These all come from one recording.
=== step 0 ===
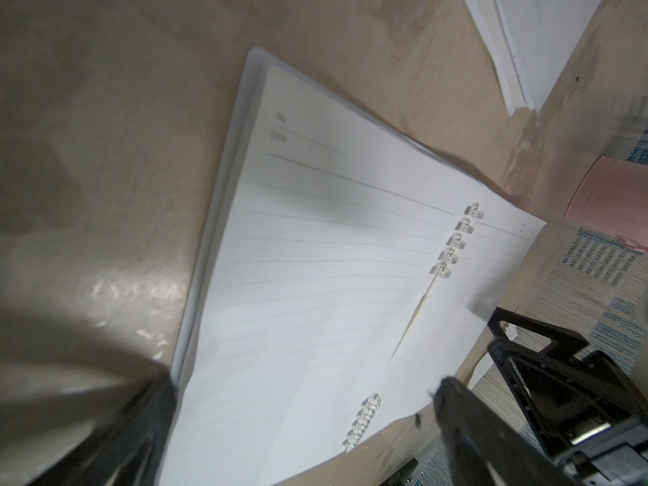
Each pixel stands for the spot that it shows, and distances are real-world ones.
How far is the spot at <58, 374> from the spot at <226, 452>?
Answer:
0.090 metres
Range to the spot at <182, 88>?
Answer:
0.059 metres
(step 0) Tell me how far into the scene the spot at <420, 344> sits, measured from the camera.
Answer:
0.241 metres
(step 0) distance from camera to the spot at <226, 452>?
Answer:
0.129 metres
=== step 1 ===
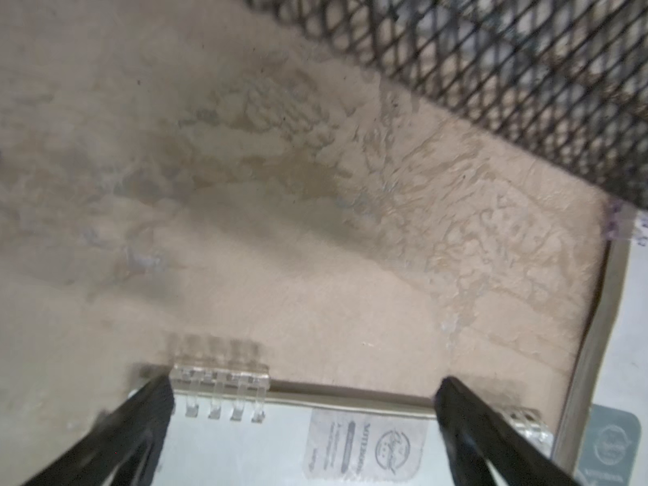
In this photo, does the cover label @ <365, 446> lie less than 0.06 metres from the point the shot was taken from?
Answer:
No
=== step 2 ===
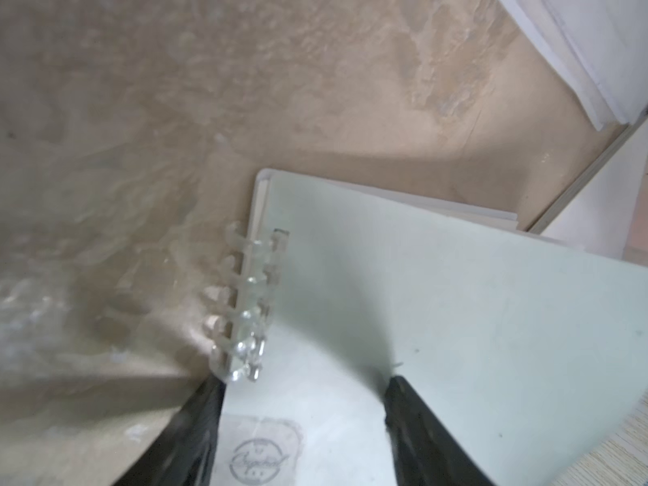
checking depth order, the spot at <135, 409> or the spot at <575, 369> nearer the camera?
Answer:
The spot at <135, 409>
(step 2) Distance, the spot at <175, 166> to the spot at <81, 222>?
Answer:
0.023 metres
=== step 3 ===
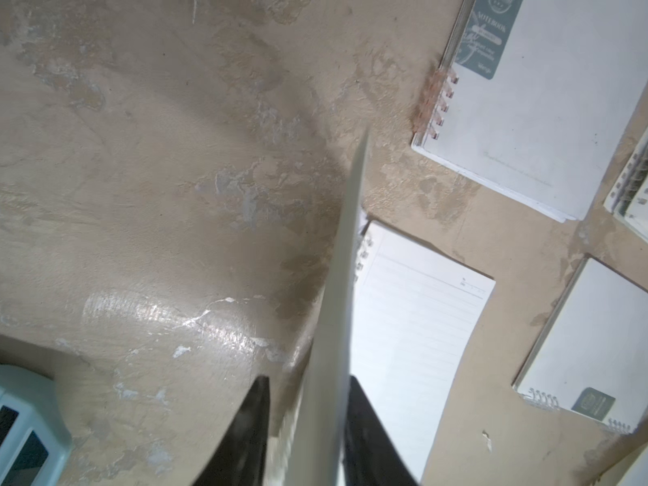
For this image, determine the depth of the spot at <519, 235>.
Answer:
0.259 metres
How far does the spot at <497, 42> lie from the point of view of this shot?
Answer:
0.198 metres
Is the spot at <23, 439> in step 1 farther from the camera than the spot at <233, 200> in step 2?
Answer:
Yes
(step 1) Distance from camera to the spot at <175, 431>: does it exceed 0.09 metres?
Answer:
Yes
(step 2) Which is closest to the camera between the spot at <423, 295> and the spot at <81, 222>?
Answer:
The spot at <81, 222>
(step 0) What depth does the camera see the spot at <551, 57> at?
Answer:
0.162 metres
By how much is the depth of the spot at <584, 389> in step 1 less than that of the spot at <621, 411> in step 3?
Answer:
0.219 metres
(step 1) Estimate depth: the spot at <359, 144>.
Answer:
0.129 metres
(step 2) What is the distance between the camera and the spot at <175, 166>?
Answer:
0.063 metres
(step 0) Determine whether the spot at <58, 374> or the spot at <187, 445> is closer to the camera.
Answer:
The spot at <58, 374>
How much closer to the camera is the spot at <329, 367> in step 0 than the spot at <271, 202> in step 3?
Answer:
0.033 metres
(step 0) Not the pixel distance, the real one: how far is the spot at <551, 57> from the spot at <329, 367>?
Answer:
0.210 metres
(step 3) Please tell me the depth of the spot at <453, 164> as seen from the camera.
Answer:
0.212 metres
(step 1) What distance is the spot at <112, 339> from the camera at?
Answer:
0.108 metres
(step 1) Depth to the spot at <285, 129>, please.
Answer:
0.121 metres
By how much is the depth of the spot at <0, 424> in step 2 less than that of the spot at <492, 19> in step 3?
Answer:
0.131 metres
